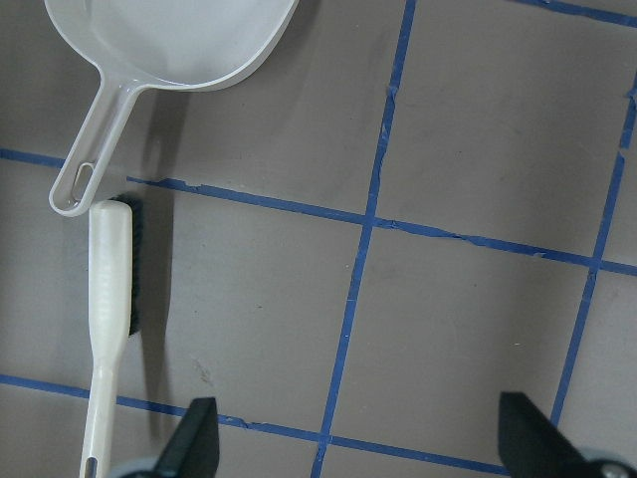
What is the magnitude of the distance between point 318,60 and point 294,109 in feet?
0.176

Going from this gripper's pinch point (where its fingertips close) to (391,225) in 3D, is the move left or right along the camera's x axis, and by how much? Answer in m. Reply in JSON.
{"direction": "right", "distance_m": 0.062}

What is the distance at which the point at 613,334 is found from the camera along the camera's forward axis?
19.25 inches

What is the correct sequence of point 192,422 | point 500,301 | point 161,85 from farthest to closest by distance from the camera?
point 500,301
point 161,85
point 192,422

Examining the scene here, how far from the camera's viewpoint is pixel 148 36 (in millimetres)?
459

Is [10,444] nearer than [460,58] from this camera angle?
No

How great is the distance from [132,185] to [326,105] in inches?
8.45

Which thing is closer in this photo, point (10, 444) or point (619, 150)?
point (619, 150)

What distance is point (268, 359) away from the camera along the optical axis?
0.495 m

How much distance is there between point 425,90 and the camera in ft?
1.518

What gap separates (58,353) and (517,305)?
0.491 metres

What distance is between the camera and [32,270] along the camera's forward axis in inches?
19.10

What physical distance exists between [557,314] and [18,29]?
2.050 feet

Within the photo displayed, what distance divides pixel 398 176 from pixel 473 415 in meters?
0.270

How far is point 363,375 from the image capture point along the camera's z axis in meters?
0.496

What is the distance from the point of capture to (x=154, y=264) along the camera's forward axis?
0.484 meters

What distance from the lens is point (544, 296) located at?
485 mm

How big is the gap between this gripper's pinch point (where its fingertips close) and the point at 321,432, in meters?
0.376

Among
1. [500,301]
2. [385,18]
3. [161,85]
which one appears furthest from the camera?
[500,301]

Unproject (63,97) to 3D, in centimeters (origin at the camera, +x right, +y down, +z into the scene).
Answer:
(-26.0, -14.4, 46.7)

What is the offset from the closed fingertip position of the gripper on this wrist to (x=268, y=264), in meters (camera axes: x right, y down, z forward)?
(-0.066, -0.031, 0.323)

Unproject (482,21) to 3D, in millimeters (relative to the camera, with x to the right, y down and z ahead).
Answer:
(159, -214, 455)

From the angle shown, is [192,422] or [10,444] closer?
[192,422]

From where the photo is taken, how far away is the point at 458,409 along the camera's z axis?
500 millimetres

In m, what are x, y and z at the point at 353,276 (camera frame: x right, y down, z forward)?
(0.035, 0.039, 0.484)

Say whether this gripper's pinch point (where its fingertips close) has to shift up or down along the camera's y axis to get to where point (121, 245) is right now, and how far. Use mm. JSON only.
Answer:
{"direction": "up", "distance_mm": 52}

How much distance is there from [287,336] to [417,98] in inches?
11.00
